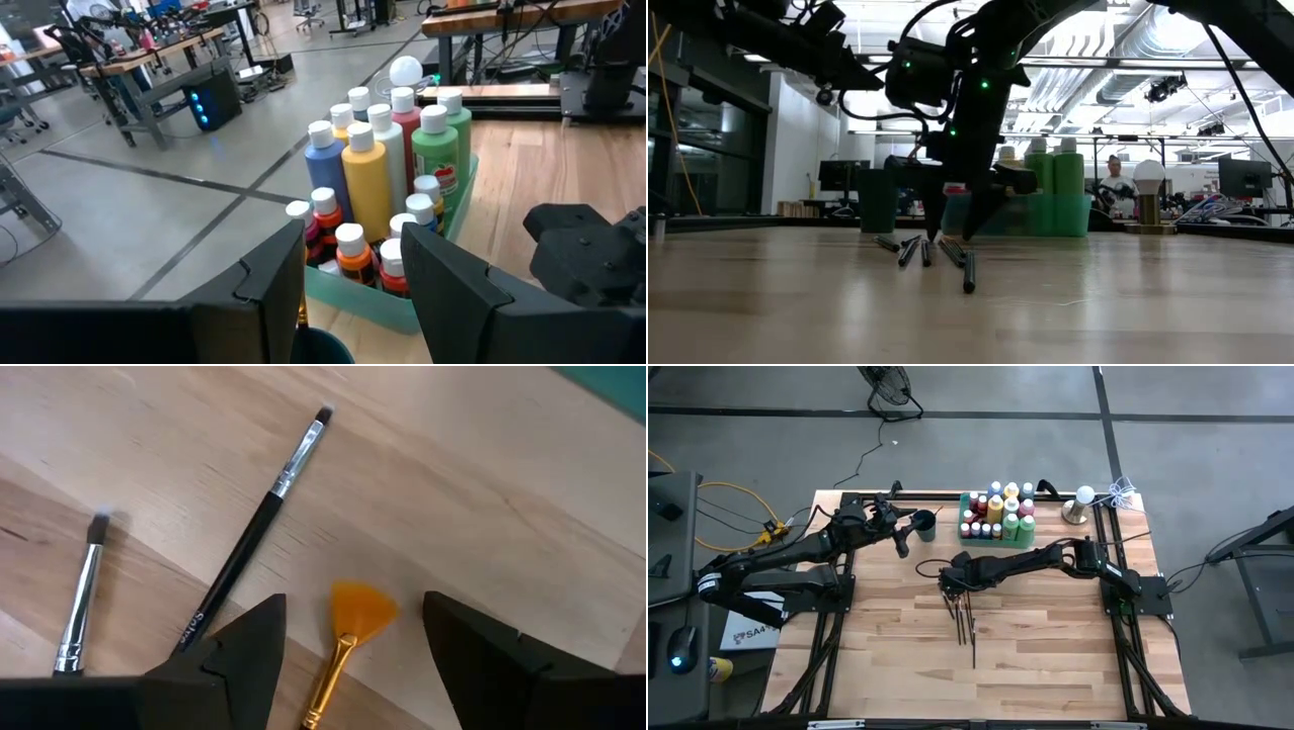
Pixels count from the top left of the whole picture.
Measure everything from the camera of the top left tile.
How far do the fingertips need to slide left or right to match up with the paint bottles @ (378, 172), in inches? Probably 1.9 in to the right.
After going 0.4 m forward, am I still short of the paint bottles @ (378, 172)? no
